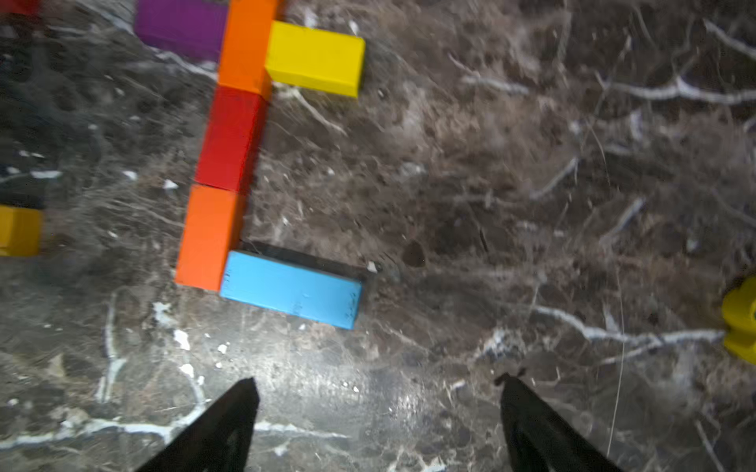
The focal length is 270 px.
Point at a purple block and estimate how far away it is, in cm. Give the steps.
Pixel: (182, 26)
Edge pixels: (135, 18), (223, 33)
Size in the image = √((223 - 135)² + (33 - 18)²) = 89 px
True size ≈ 5.7 cm
Distance from the camera = focal length × true size / size in the image = 270 × 5.7 / 89 = 17.3 cm
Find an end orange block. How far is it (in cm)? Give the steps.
Pixel: (216, 207)
Edge pixels: (183, 233), (236, 243)
Size in the image = √((236 - 183)² + (243 - 233)²) = 54 px
True size ≈ 3.3 cm
Distance from the camera = focal length × true size / size in the image = 270 × 3.3 / 54 = 16.5 cm
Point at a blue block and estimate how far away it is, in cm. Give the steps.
Pixel: (316, 295)
Edge pixels: (224, 272), (357, 306)
Size in the image = √((357 - 224)² + (306 - 272)²) = 137 px
True size ≈ 8.8 cm
Distance from the camera = focal length × true size / size in the image = 270 × 8.8 / 137 = 17.3 cm
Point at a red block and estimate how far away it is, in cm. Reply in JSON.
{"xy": [237, 112], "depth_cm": 17.1}
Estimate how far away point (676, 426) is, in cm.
18.2
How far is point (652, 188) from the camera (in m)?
0.185
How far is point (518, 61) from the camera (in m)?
0.186
